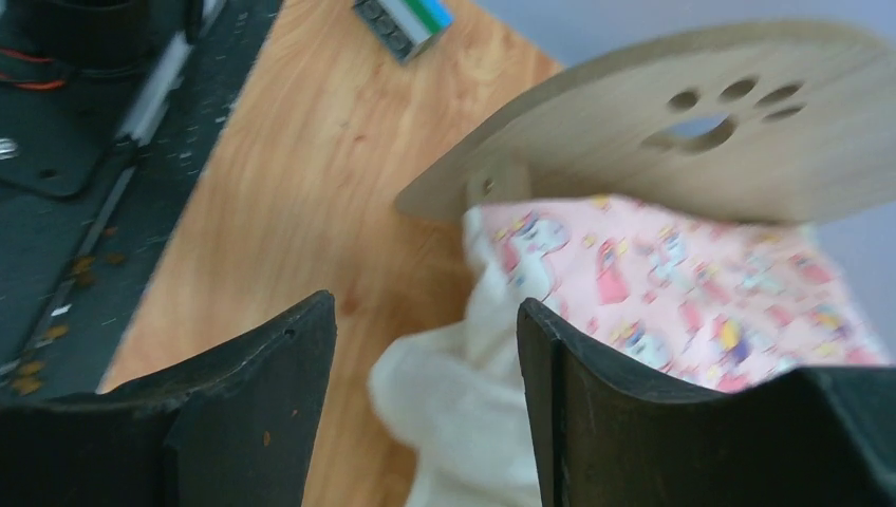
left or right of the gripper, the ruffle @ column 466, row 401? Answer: The answer is right.
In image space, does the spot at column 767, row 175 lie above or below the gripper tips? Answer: In the 2D image, the spot at column 767, row 175 is above the gripper tips.
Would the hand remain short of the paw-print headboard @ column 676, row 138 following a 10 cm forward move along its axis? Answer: yes
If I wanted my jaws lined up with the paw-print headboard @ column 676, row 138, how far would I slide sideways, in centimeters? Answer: Close to 14.7 cm right.
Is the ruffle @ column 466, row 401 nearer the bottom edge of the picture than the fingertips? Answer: Yes.
